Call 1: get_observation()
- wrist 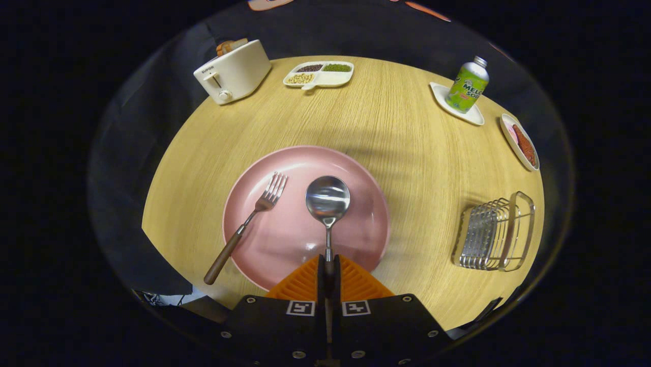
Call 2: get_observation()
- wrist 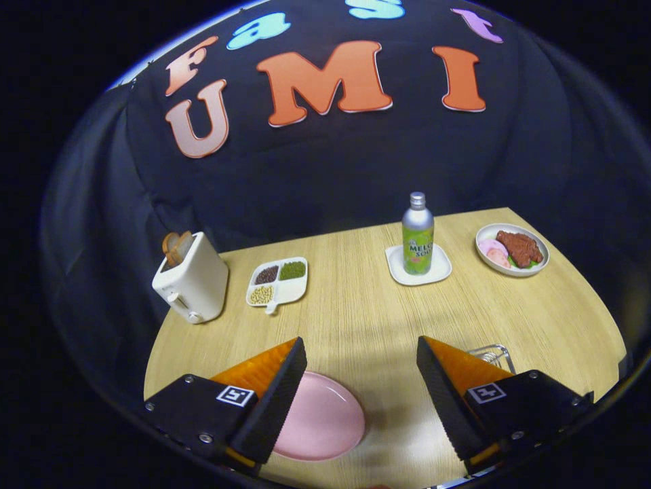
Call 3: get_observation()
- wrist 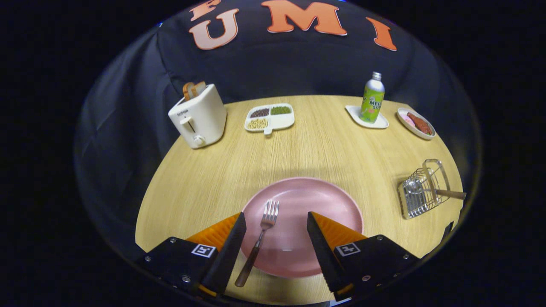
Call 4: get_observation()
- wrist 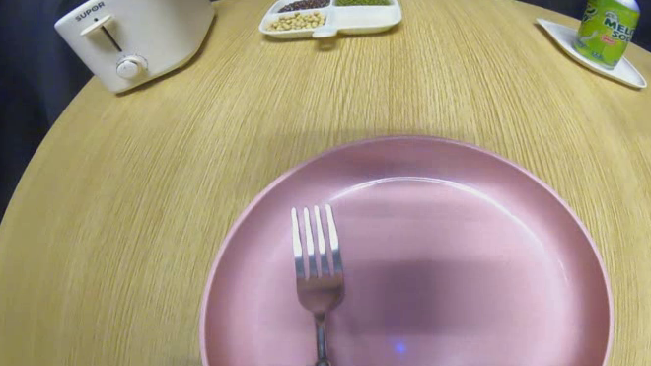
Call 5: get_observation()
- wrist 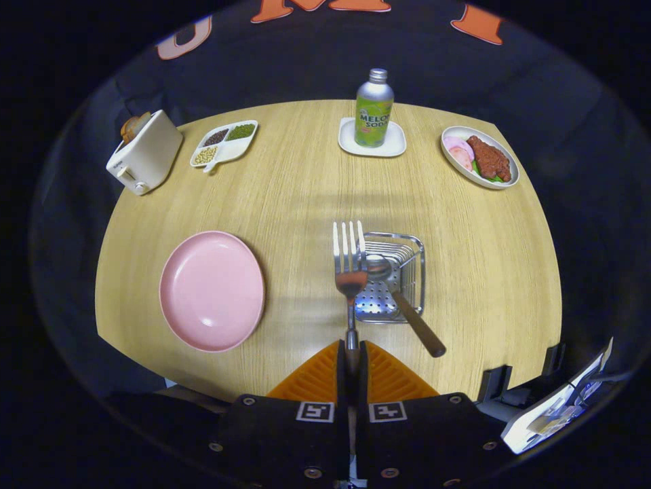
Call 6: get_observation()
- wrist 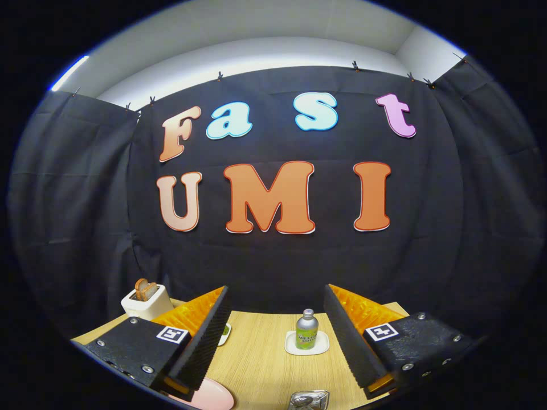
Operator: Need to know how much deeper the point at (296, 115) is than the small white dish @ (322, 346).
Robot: around 0.329 m
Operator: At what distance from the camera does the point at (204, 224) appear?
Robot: around 0.780 m
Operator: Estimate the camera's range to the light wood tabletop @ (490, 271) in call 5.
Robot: around 0.274 m
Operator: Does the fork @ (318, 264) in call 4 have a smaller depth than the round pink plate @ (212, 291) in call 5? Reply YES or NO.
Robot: YES
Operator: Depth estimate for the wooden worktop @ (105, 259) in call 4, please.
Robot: around 0.192 m
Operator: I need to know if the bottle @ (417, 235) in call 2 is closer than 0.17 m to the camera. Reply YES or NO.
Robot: NO
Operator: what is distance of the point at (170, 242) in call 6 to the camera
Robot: around 0.832 m
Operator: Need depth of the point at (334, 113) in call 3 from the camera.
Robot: around 0.419 m
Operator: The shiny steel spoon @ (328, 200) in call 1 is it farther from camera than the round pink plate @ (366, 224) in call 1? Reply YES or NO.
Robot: NO
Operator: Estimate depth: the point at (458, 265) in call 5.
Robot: around 0.286 m
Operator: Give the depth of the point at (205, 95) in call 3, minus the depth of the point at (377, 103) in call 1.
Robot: 0.048 m
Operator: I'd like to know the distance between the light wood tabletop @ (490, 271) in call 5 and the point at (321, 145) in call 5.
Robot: around 0.400 m
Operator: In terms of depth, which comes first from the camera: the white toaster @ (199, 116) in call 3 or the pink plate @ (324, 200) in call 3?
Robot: the pink plate
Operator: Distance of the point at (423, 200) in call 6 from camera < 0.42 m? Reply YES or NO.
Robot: NO
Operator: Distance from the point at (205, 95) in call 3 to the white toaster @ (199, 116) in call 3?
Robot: around 0.070 m
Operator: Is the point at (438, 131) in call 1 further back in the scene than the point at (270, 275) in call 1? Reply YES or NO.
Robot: YES
